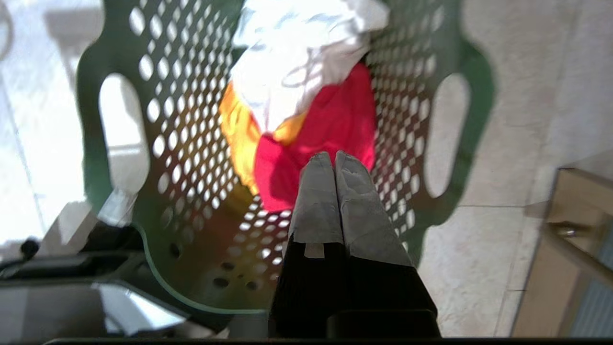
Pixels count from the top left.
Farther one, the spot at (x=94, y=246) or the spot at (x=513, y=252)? the spot at (x=513, y=252)
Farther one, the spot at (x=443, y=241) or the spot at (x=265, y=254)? the spot at (x=443, y=241)
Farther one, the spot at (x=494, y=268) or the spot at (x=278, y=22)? the spot at (x=494, y=268)
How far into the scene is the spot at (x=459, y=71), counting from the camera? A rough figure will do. 0.24 m
